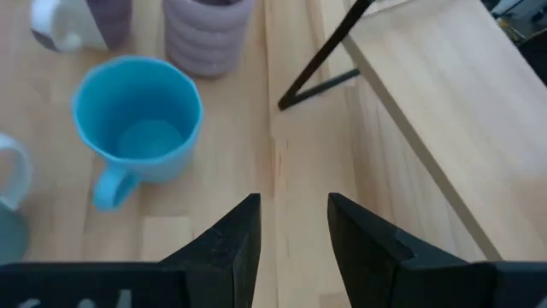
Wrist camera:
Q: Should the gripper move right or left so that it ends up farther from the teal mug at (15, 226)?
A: right
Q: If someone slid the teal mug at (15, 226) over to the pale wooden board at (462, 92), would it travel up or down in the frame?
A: up
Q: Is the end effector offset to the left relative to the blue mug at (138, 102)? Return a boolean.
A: false
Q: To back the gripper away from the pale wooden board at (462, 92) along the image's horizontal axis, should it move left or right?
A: left
